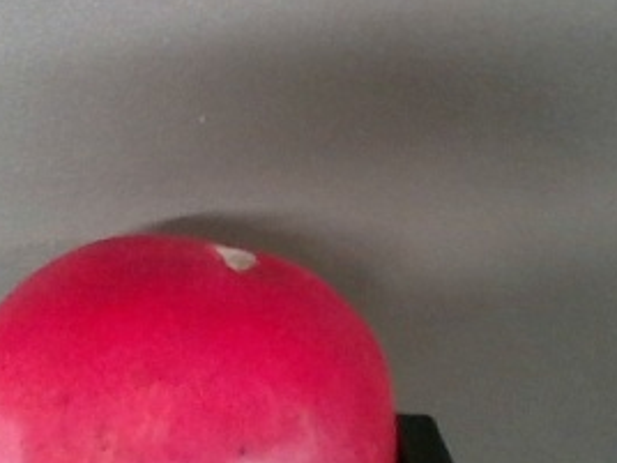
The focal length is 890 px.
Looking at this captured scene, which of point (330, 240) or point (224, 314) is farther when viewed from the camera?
point (330, 240)

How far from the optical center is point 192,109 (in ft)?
0.550

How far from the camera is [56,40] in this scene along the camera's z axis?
0.162 meters

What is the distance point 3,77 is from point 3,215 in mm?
27

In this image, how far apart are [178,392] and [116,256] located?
0.097 ft

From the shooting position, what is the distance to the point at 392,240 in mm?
178

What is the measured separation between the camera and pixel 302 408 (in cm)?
12.8

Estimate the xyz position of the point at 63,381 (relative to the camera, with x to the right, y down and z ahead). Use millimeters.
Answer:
(-34, 21, 125)

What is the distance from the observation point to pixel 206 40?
164 mm

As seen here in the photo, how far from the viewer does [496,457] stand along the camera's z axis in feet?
0.631

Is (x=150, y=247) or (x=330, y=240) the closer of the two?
(x=150, y=247)

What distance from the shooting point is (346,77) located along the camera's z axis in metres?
0.168

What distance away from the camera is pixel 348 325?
146 mm

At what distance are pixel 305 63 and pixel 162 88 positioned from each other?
0.027 m

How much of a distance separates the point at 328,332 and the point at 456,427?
0.203ft

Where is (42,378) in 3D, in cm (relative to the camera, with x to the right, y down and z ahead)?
(-3.7, 2.1, 12.5)

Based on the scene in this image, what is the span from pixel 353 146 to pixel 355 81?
1.2cm

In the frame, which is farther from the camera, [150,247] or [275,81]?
[275,81]

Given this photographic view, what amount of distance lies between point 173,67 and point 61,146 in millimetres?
27

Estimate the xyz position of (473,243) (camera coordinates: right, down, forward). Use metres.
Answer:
(0.032, 0.002, 0.179)

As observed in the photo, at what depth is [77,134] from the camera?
16.8 centimetres
